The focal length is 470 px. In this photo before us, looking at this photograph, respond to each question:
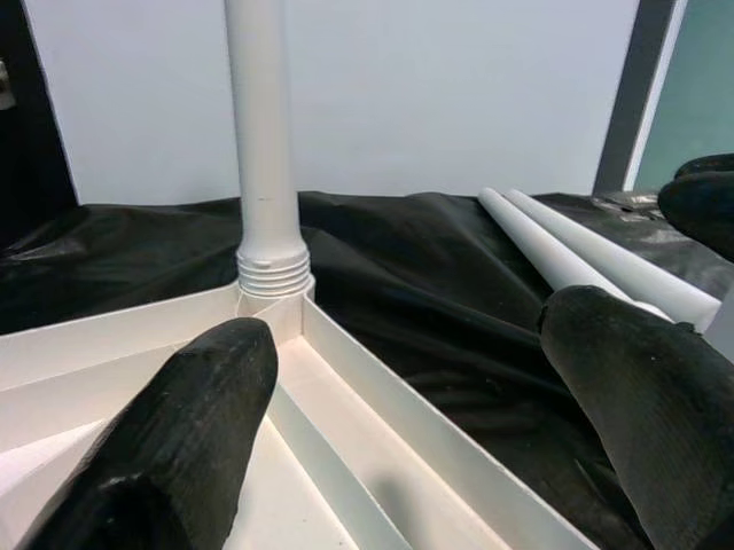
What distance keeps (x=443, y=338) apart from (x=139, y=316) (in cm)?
17.8

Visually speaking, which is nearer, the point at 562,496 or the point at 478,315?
the point at 562,496

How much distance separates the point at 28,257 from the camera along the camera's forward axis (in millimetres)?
371

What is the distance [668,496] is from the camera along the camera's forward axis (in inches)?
2.55

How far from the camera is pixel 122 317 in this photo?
24.3cm

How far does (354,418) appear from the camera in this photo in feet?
0.766

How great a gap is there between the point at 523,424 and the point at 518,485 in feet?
0.240

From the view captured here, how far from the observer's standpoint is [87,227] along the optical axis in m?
0.429

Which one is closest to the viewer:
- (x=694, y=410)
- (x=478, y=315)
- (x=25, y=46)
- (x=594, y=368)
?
(x=694, y=410)

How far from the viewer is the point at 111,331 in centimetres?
24.2

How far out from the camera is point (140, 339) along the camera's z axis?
0.252m

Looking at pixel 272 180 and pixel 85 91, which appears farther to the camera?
pixel 85 91

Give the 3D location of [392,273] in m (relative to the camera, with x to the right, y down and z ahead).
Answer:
(0.015, 0.000, 0.387)

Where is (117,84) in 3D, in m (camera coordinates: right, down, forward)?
(-0.261, -0.192, 0.471)

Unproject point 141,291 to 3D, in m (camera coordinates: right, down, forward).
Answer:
(-0.171, 0.014, 0.342)

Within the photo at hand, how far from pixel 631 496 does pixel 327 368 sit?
0.667 ft

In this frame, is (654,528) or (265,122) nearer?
(654,528)

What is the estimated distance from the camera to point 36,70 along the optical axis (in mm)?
442

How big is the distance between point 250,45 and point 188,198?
0.334m

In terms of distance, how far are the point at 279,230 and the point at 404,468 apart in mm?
147

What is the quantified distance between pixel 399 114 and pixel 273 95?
0.387 meters

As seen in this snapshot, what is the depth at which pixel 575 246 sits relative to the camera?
43.8 centimetres

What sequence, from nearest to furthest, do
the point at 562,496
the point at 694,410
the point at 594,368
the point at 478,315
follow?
1. the point at 694,410
2. the point at 594,368
3. the point at 562,496
4. the point at 478,315
